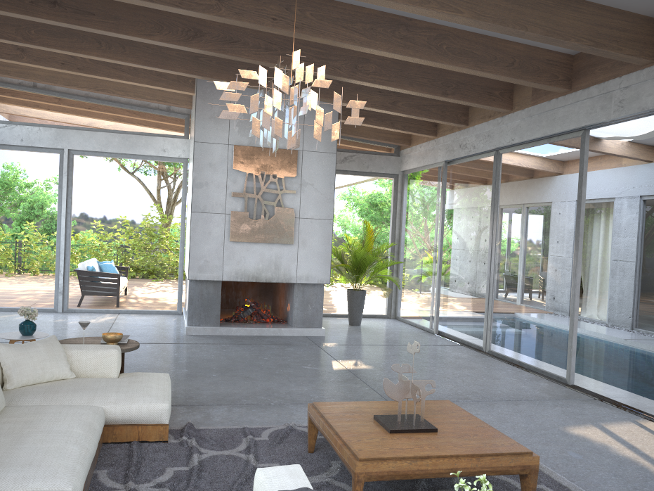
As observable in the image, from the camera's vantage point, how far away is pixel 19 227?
10.1 m

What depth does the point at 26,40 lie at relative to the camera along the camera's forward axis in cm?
750

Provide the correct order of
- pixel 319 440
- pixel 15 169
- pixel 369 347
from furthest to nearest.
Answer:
pixel 15 169 → pixel 369 347 → pixel 319 440

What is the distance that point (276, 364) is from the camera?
6.97 metres

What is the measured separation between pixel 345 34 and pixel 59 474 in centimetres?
467

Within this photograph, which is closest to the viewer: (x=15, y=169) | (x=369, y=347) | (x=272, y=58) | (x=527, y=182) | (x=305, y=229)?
(x=272, y=58)

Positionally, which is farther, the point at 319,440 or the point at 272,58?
the point at 272,58

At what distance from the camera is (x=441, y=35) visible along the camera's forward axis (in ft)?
20.7

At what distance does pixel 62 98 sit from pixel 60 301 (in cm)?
331

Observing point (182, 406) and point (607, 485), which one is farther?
point (182, 406)

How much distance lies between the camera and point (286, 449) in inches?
166

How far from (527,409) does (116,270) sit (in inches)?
287

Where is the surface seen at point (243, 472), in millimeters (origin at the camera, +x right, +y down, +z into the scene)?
(-505, 1369, 3737)

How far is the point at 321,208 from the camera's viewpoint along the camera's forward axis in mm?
9078

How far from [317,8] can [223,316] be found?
5.45m

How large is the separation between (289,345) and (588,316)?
747 centimetres

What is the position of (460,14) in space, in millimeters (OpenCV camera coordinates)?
(1075, -1860, 5067)

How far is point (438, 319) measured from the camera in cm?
987

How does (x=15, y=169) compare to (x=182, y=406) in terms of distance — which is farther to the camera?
(x=15, y=169)

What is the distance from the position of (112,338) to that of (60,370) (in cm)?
75

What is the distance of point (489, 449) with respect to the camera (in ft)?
11.2

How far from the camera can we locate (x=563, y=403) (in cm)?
591

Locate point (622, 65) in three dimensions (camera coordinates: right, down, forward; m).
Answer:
(2.78, -1.69, 5.94)
